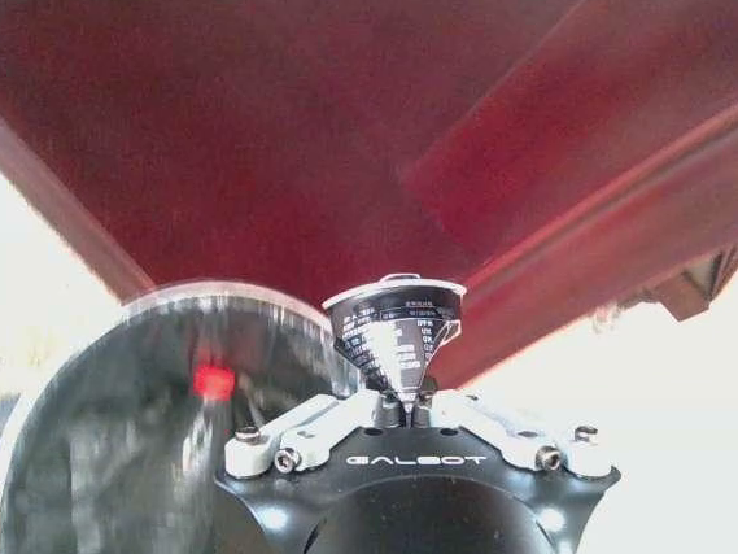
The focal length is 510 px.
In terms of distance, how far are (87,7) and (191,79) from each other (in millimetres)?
144

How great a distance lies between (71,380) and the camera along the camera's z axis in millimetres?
286

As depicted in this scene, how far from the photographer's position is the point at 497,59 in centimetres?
63.0

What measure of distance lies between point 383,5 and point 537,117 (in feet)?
0.835

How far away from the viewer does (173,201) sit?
1.823 feet

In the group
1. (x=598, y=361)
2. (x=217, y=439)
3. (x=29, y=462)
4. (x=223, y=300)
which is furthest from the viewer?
(x=598, y=361)

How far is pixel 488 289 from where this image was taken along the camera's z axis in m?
0.376

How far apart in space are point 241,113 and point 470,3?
32.4 centimetres

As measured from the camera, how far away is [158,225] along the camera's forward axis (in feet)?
1.751

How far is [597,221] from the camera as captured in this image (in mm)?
315

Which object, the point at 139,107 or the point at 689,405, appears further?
the point at 689,405

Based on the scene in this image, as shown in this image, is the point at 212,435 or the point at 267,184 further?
the point at 267,184

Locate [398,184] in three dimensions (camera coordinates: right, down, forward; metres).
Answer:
(0.047, -0.144, 0.783)

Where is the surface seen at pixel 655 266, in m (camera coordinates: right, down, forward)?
(0.179, -0.007, 0.311)

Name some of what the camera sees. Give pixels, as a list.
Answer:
- dark drink can [393, 328]

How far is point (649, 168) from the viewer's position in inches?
11.07

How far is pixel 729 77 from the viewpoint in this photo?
52.0cm

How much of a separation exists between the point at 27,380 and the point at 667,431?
111.6 cm
